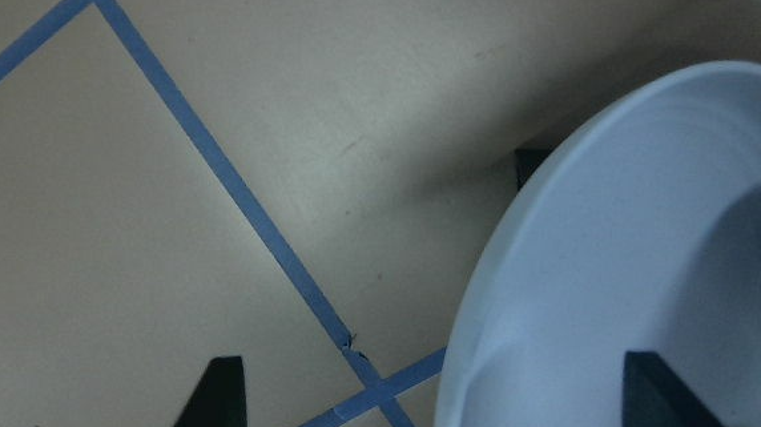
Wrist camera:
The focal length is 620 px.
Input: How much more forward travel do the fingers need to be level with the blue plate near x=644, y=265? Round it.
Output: Looks like 6 centimetres.
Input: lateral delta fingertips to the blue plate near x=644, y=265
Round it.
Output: Something like 8 centimetres right.
